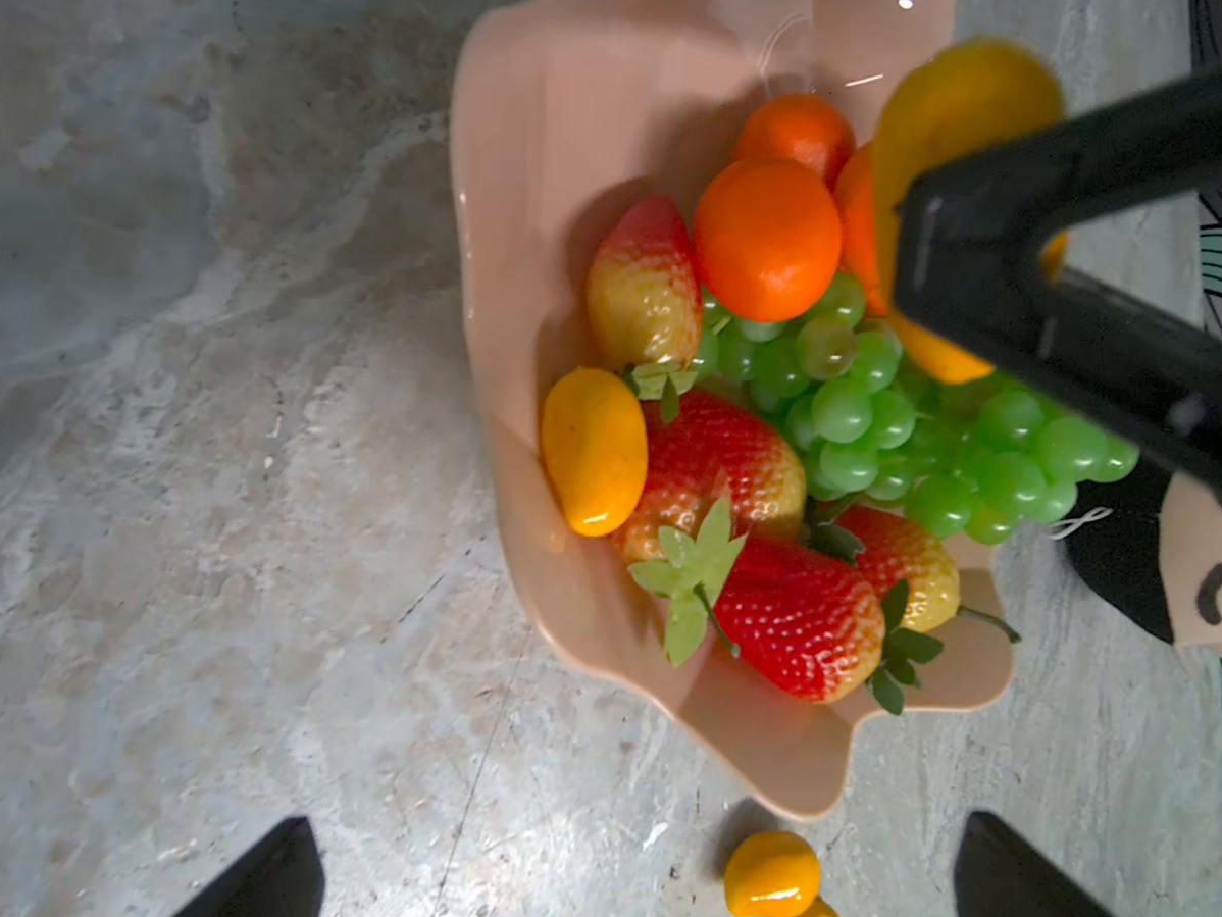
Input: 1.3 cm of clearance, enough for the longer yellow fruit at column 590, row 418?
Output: no
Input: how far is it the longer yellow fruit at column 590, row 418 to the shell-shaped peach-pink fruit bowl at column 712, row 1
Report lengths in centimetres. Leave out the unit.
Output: 12.7
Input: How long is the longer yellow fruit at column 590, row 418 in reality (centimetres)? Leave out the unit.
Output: 3.8
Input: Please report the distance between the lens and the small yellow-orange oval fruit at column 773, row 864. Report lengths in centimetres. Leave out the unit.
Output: 24.3
